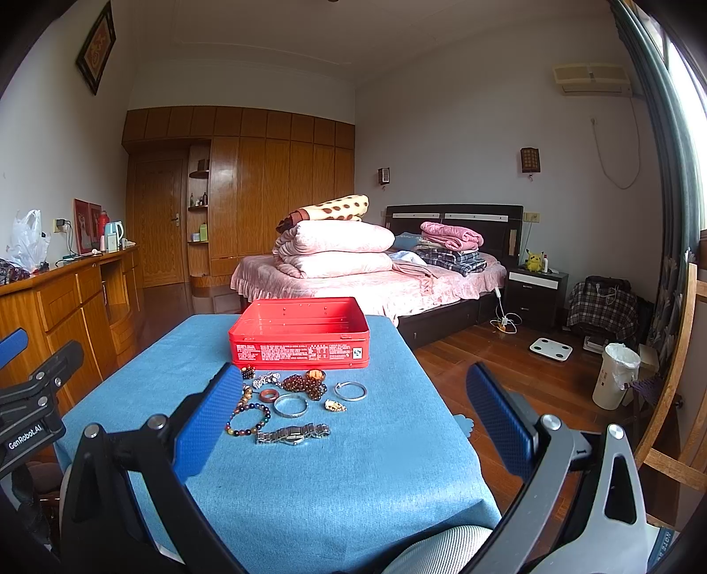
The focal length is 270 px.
> In this picture, how far from the camera is pixel (355,90)?
A. 2.39 m
B. 3.86 m
B
> In this picture, how far from the camera is the watch seen at (294,435)?
A. 0.55 m
B. 0.29 m
C. 0.15 m
D. 0.08 m
B
> In this picture, how far from the camera is the blue tabletop seen at (309,477)?
A. 0.12 m
B. 0.23 m
C. 0.44 m
D. 0.85 m
B
> In this picture, how far from the camera is pixel (541,209)?
A. 0.45 m
B. 1.99 m
C. 0.95 m
D. 4.16 m
B
> In this picture, how far from the camera is pixel (152,171)?
A. 2.90 m
B. 5.46 m
A
> In this picture, how far from the camera is pixel (196,122)?
A. 2.70 m
B. 1.24 m
C. 0.57 m
A
> Quick one: depth of pixel (499,216)?
A. 1.32 m
B. 2.33 m
B
> Check: pixel (396,144) nearer than 5 m to camera?
A. Yes
B. No
A
